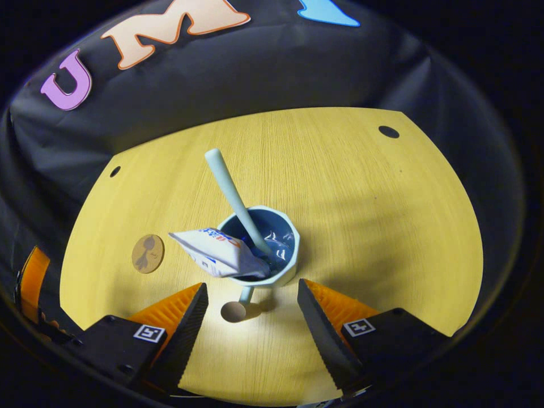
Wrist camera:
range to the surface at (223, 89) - 36 cm.
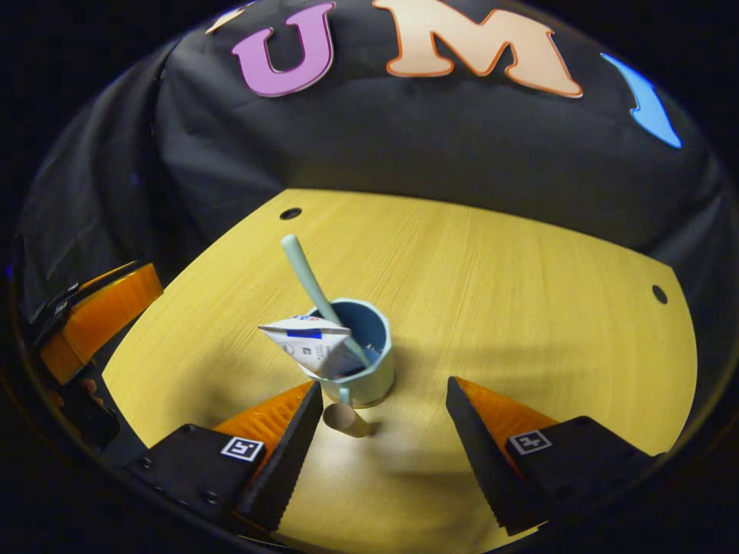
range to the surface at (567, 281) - 30 cm.
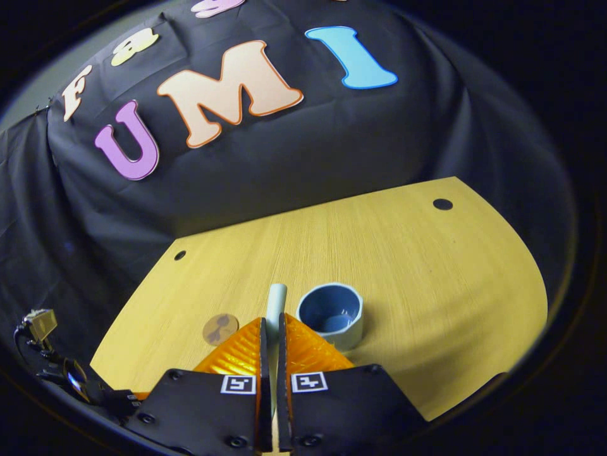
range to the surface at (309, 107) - 42 cm.
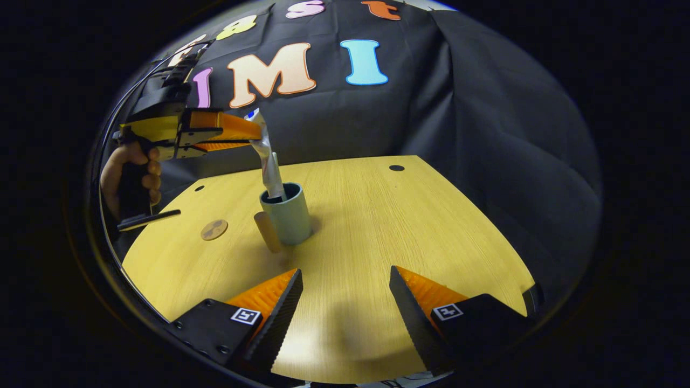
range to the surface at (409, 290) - 10 cm.
